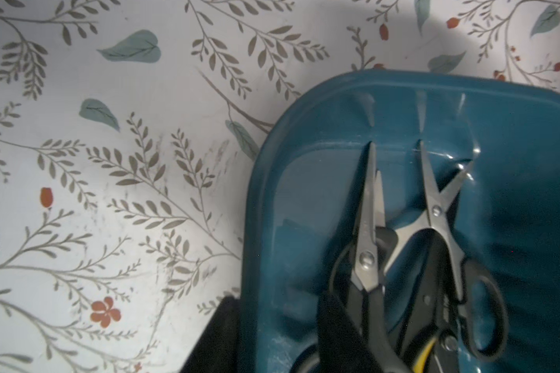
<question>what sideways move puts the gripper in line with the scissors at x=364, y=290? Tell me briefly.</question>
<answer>About 4.1 cm right, I think.</answer>
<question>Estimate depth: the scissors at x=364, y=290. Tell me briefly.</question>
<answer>Its depth is about 12.4 cm.</answer>
